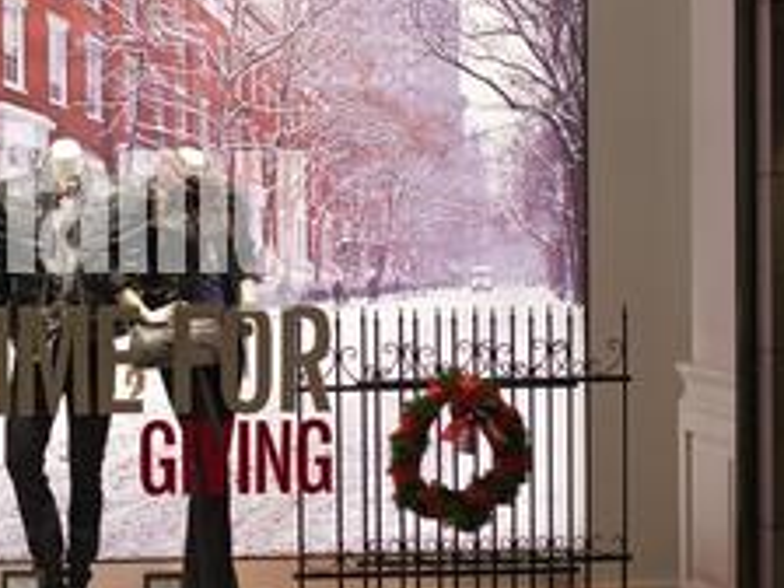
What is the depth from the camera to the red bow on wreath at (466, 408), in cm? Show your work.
Opposite edges: (474, 374), (458, 451)
Actual size across the view ≈ 25.2 cm
Size in the image = √((474 − 458)² + (451 − 374)²) = 79 px
Focal length ≈ 2060 px
Distance = focal length × actual size / size in the image = 2060 × 25.2 / 79 = 657.1 cm
